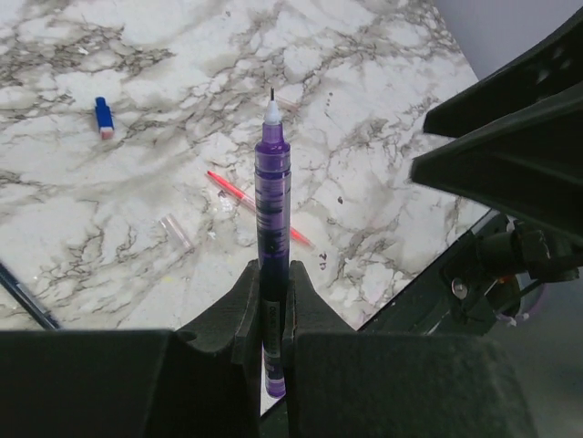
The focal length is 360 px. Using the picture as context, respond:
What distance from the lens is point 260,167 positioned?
9.4 cm

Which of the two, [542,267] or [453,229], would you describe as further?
[453,229]

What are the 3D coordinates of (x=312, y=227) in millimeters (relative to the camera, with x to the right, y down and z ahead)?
(22, 5, 423)

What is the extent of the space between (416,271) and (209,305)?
283mm

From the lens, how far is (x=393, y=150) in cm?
52.3

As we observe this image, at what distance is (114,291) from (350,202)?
28.7cm

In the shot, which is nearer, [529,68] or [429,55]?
[529,68]

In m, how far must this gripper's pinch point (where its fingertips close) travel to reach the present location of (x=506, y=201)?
0.107

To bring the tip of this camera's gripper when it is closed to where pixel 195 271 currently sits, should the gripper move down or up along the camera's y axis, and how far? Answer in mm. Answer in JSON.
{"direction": "down", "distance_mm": 28}

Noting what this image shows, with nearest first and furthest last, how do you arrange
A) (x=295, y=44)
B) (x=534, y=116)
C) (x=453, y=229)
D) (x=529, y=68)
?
(x=534, y=116) < (x=529, y=68) < (x=295, y=44) < (x=453, y=229)

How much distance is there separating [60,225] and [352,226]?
1.019 ft

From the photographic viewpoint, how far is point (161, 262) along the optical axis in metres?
0.335

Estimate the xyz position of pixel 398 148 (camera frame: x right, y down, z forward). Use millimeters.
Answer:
(154, -111, 529)

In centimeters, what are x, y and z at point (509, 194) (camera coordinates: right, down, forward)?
(9.6, -1.3, 15.8)

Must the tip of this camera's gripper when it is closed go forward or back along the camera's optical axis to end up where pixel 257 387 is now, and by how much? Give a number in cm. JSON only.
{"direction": "back", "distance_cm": 5.9}

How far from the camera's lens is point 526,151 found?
144mm

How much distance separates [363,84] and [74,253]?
0.437 metres

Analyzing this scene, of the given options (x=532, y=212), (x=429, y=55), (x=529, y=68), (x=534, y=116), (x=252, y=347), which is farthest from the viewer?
(x=429, y=55)

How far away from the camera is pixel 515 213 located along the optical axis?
157 mm

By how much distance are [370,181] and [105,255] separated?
33.1 cm

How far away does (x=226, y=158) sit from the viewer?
15.54 inches

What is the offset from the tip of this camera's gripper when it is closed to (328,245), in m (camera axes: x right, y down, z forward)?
(0.047, 0.008, 0.277)

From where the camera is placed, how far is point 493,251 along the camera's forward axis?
0.508 metres

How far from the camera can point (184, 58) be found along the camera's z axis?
0.404 metres

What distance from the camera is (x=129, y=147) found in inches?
13.77

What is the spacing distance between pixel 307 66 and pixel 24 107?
33.2 centimetres

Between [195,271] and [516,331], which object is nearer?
[195,271]
